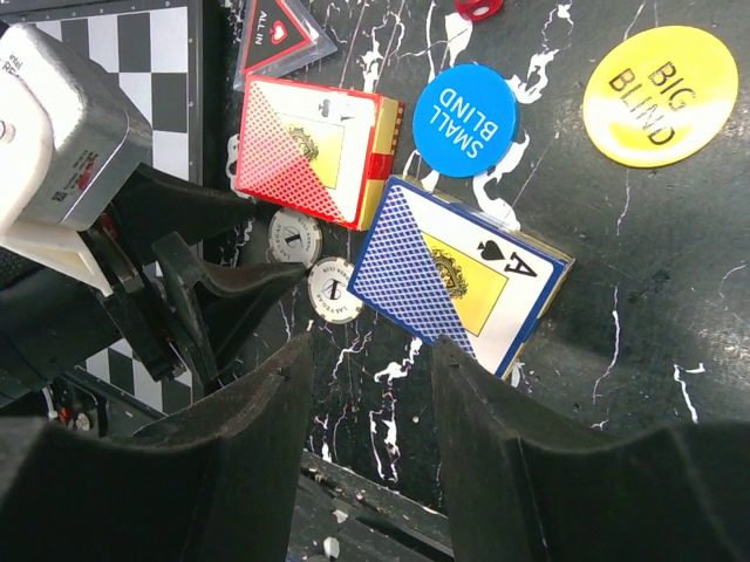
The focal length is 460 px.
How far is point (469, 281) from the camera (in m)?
0.207
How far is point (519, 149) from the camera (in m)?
0.205
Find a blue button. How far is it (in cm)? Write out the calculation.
Position in the image: (466, 111)
Edge pixels: (465, 64), (465, 176)
Size in pixels = 176 - 64 = 112 px
True size ≈ 5.0 cm
Distance from the camera = focal length × true size / size in pixels = 460 × 5.0 / 112 = 20.5 cm
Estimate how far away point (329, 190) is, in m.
0.237
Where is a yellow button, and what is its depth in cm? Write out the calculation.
Position in the image: (660, 98)
Edge pixels: (631, 37), (689, 153)
Size in pixels = √((689 - 631)² + (153 - 37)²) = 130 px
True size ≈ 4.9 cm
Distance from the camera = focal length × true size / size in pixels = 460 × 4.9 / 130 = 17.3 cm
